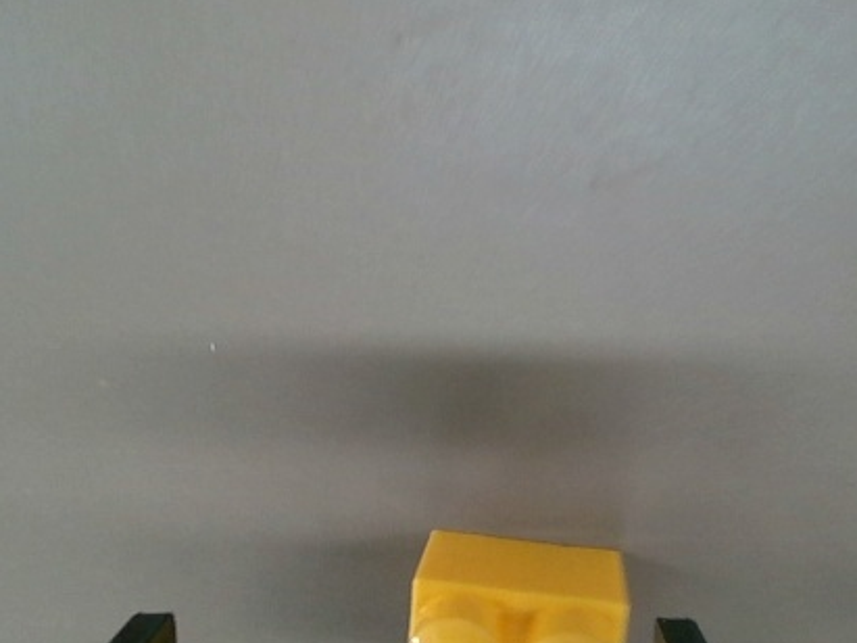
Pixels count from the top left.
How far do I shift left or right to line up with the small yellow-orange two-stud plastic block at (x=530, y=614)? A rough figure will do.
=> Right 1 in.
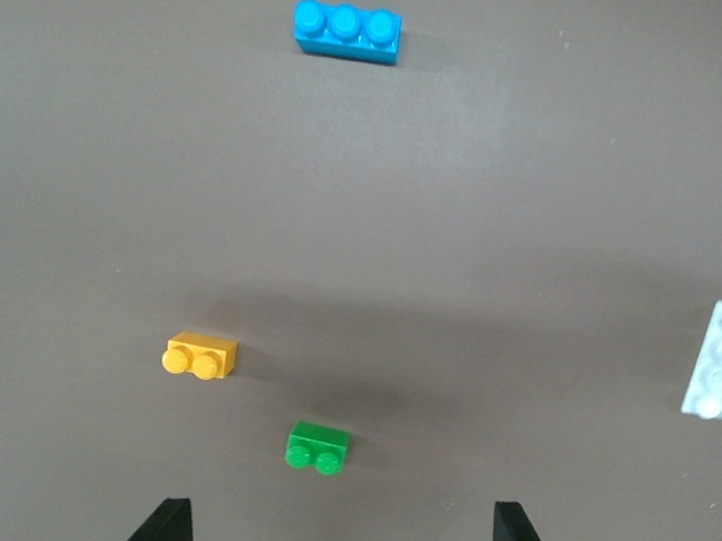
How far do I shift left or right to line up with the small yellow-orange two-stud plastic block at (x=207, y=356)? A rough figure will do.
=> Left 6 in.
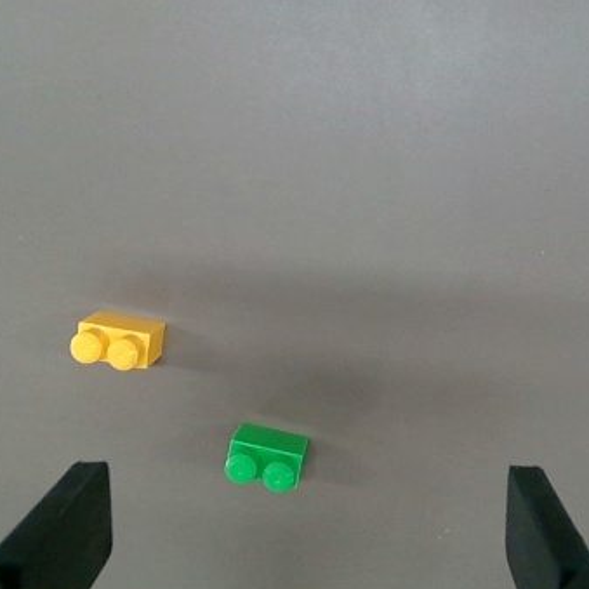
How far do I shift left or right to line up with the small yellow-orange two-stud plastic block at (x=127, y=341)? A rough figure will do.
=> Left 7 in.
